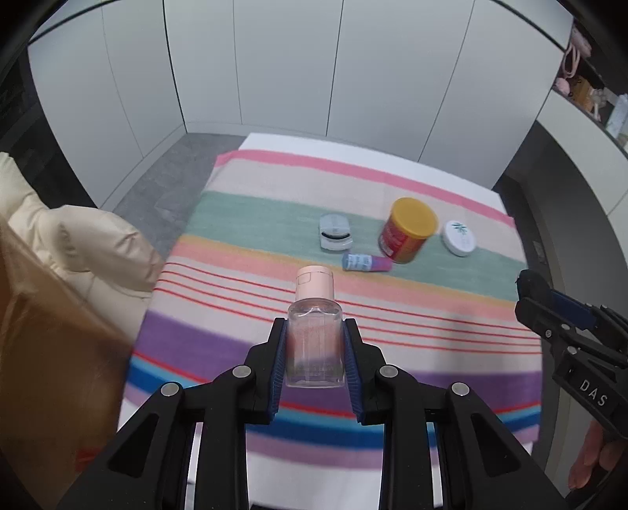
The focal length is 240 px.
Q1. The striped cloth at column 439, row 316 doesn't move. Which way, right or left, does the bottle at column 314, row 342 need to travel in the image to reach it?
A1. right

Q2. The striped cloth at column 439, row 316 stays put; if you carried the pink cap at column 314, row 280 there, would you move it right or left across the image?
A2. right

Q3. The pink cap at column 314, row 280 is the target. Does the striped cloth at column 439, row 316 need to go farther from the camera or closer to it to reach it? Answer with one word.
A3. closer

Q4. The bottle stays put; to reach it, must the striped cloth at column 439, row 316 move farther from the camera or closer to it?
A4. closer

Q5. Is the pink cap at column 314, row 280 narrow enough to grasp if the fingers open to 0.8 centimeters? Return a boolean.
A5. false

